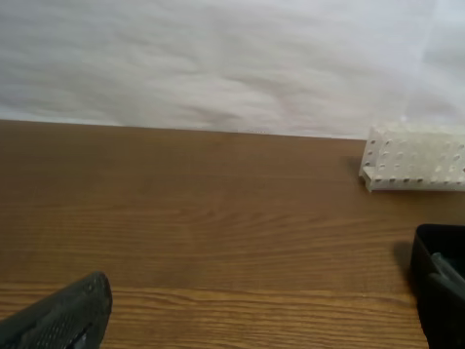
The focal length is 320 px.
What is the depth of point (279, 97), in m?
0.600
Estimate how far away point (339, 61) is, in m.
0.565
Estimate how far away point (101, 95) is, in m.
0.597
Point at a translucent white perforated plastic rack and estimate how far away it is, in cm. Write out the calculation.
Pixel: (421, 157)
Endpoints: (427, 189), (428, 126)
Span in the image = √((428 − 427)² + (189 − 126)²) = 63 px
Actual span ≈ 9.6 cm
Distance = focal length × actual span / span in the image = 320 × 9.6 / 63 = 48.8 cm
